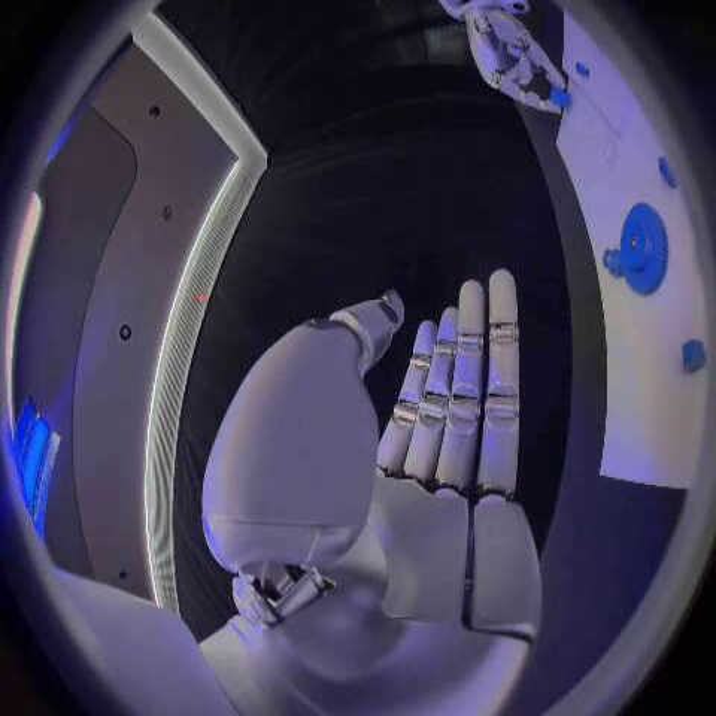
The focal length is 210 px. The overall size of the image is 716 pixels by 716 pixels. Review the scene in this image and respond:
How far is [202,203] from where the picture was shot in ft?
3.214

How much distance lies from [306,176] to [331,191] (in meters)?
0.310

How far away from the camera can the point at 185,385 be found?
1043mm

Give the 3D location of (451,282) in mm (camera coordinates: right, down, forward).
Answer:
(272, -184, 562)

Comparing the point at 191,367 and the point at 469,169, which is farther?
the point at 191,367

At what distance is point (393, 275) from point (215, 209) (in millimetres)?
1356

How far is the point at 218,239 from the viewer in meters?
1.125

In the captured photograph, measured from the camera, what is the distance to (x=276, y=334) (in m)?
0.785

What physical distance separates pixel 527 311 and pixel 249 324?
3.509 feet

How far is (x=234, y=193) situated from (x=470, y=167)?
152.9 centimetres

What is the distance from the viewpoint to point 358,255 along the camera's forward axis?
71.3 centimetres

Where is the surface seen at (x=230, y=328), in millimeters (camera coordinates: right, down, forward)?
(-676, -127, 935)

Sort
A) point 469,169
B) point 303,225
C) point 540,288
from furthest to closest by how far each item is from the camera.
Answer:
1. point 303,225
2. point 469,169
3. point 540,288

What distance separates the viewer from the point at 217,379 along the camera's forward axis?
900 mm

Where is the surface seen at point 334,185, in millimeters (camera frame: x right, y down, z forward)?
(-127, -693, 877)

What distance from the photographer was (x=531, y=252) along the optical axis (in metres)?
0.462

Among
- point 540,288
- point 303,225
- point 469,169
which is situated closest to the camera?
point 540,288

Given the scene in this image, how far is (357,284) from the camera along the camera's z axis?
688 mm

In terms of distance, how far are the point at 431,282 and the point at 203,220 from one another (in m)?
1.466

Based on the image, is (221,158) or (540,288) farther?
(221,158)

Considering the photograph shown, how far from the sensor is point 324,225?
2.711 feet

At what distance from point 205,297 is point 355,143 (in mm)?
1216

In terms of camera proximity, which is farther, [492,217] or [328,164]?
[328,164]
